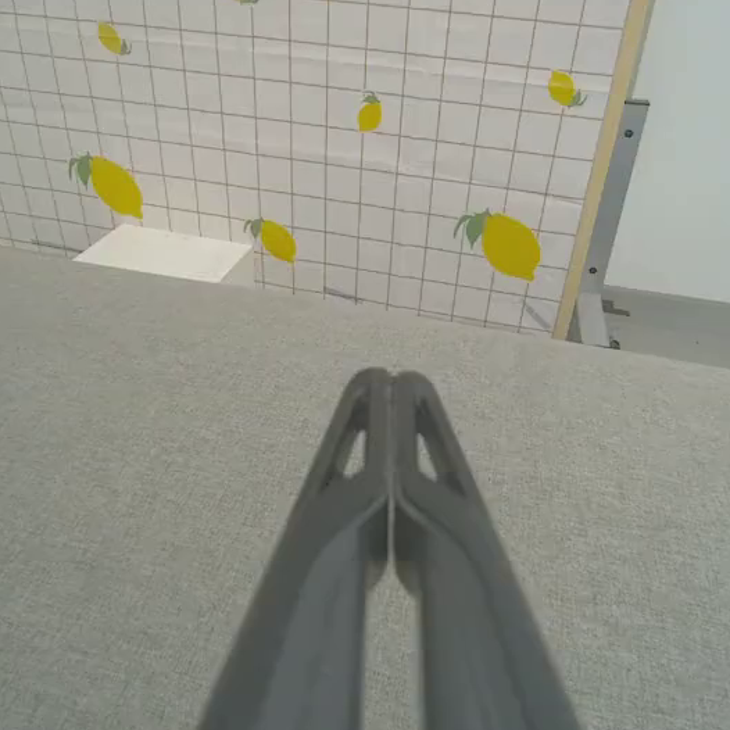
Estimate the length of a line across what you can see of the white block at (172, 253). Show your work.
Real size ≈ 23.5 cm
Edges: (96, 241), (251, 267)
Apparent size = √((251 − 96)² + (267 − 241)²) = 157 px
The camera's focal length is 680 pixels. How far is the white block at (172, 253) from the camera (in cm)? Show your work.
Depth = focal length × real size / apparent size = 680 × 23.5 / 157 = 101.8 cm
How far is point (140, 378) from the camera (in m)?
0.373
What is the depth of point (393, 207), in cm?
93.4
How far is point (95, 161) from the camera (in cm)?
100.7
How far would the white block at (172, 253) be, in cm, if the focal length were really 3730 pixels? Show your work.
Depth = focal length × real size / apparent size = 3730 × 23.5 / 157 = 558.3 cm
